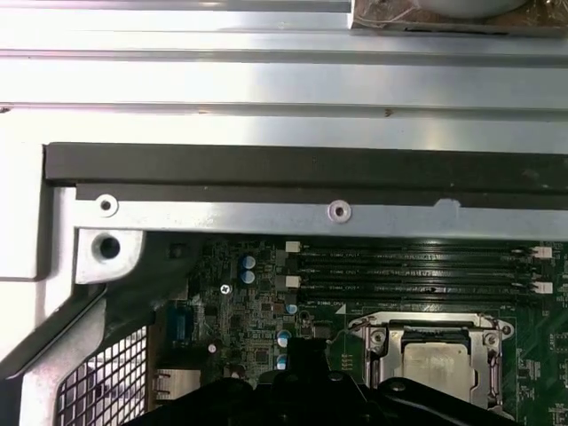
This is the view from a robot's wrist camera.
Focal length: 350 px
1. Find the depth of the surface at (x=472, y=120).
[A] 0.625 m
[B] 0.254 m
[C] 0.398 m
[B] 0.254 m
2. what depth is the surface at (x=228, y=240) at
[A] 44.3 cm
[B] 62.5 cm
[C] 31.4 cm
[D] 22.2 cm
[D] 22.2 cm
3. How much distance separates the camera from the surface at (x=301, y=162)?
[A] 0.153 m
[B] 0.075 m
[B] 0.075 m
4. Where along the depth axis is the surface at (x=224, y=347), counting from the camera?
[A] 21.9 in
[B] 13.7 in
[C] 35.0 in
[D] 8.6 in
[D] 8.6 in
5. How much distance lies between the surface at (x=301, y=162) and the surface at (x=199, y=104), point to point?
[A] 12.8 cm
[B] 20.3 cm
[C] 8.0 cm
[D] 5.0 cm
[B] 20.3 cm
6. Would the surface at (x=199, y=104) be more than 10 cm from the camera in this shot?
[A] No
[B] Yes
[B] Yes
